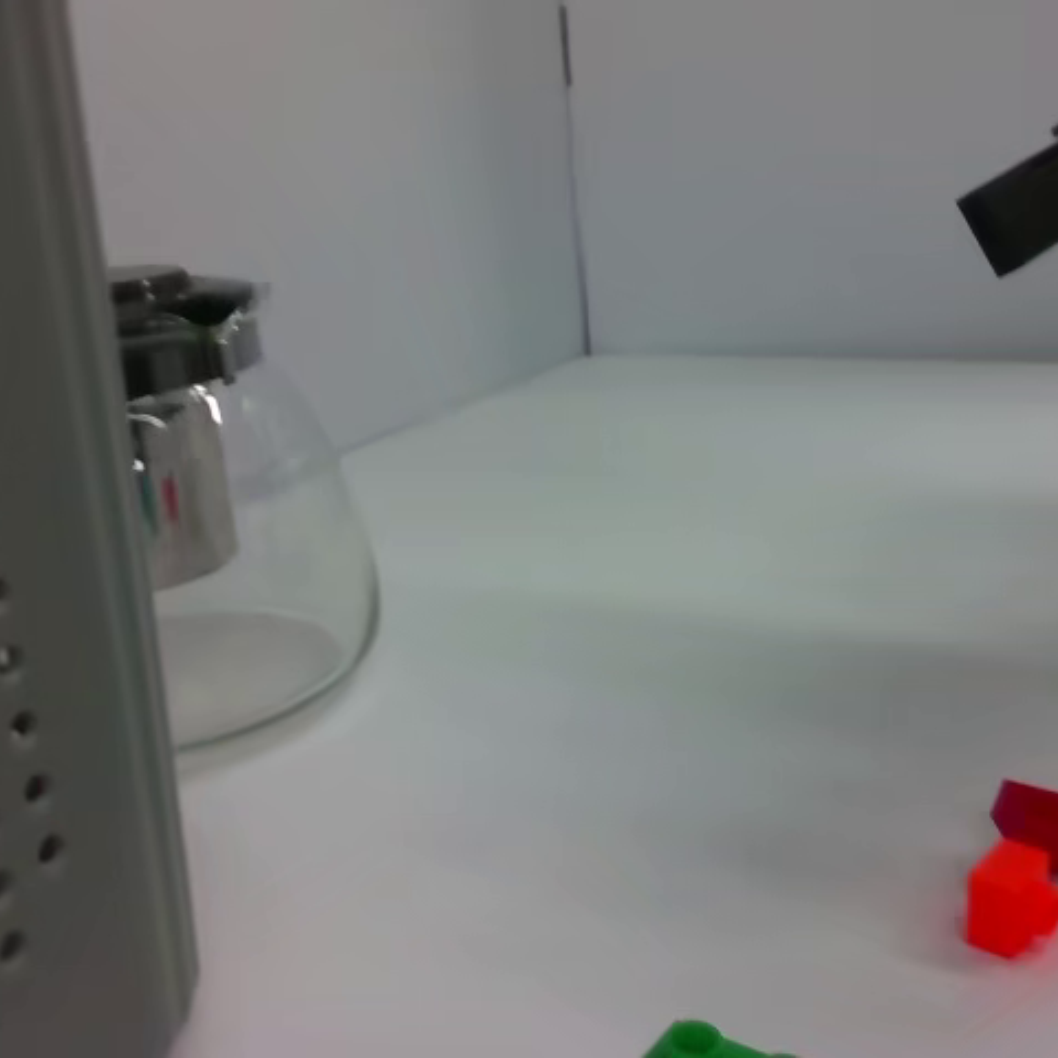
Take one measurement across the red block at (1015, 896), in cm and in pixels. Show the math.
Physical size ≈ 2.1 cm
Endpoints: (1012, 958), (1019, 845)
Size in the image = √((1019 - 1012)² + (958 - 845)²) = 113 px
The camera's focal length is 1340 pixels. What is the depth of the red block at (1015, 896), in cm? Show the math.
Distance from the camera = focal length · physical size / size in the image = 1340 · 2.1 / 113 = 24.9 cm
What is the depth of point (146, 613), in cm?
21.8
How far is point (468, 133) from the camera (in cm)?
72.8
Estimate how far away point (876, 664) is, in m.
0.379
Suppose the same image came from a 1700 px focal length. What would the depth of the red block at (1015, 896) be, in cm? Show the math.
Distance from the camera = focal length · physical size / size in the image = 1700 · 2.1 / 113 = 31.6 cm
